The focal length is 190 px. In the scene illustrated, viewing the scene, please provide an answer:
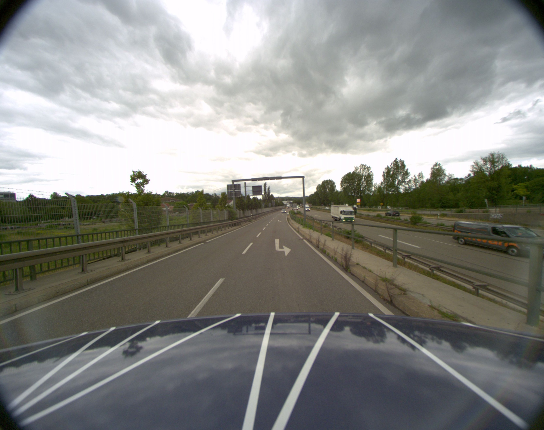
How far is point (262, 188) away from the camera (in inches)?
1843

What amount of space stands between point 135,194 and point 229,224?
10387 mm

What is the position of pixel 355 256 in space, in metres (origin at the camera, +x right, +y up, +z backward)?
(2.79, -1.36, -6.52)

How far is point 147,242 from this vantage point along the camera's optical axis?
7.65 metres

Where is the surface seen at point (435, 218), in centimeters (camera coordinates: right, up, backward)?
(3233, -34, -3811)

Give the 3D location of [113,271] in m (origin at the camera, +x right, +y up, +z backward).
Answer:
(-4.89, -1.65, -5.84)

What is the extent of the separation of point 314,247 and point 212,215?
12.4 metres

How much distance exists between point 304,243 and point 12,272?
9.84 meters

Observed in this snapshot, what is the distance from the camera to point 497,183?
41478mm

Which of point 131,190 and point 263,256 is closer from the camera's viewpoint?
point 263,256

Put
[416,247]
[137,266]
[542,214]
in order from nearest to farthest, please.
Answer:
[137,266] < [416,247] < [542,214]

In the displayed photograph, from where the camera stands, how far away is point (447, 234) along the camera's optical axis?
57.9 ft

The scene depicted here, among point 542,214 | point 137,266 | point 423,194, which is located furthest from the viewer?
point 423,194

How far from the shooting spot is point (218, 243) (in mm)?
12076

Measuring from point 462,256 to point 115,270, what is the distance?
1971cm

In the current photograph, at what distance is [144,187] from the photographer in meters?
11.4

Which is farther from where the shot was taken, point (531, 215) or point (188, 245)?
point (531, 215)

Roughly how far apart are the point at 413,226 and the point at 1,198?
3418cm

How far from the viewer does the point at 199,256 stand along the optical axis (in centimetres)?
816

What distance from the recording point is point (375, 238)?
792 inches

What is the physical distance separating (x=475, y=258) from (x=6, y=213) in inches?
850

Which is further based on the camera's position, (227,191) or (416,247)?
(227,191)

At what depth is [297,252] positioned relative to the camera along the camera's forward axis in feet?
27.7
